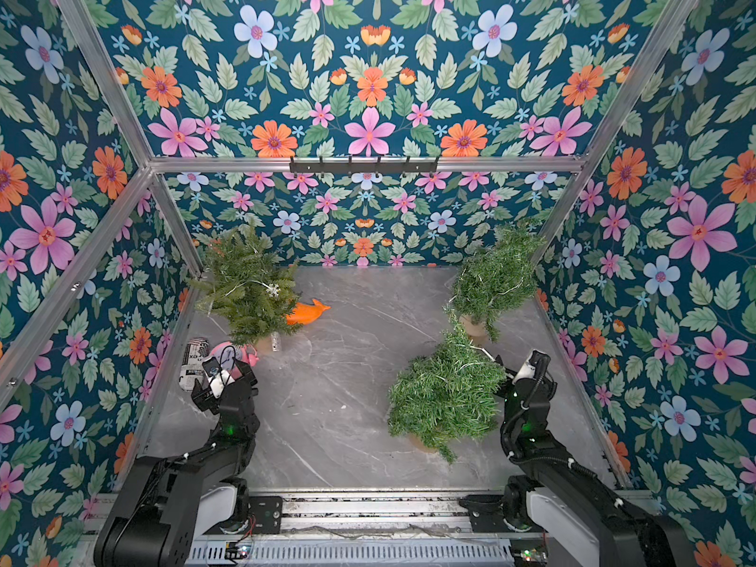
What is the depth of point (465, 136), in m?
0.904
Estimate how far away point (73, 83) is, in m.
0.714
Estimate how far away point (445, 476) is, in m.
0.808
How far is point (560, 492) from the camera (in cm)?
56.2
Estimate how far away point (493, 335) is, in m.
0.908
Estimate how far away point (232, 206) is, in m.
1.073
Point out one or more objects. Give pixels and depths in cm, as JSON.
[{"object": "orange plush toy", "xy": [303, 313], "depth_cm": 106.0}, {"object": "black hook rail", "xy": [295, 167], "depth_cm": 93.3}]
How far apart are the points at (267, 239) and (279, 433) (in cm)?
62.4
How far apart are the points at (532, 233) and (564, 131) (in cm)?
33.5
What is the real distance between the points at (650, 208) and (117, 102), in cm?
124.3
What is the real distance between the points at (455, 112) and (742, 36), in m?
0.487
